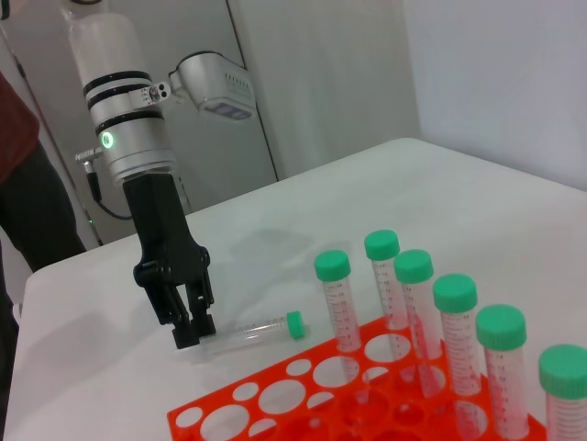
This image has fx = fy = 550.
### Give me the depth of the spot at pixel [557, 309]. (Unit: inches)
17.3 in

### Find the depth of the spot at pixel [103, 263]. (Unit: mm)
699 mm

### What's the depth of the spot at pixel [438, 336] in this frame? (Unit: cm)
32.5 cm

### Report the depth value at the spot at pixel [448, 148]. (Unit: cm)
81.9 cm

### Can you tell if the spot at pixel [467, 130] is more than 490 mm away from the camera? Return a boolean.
True

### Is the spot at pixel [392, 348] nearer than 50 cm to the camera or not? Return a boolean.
True

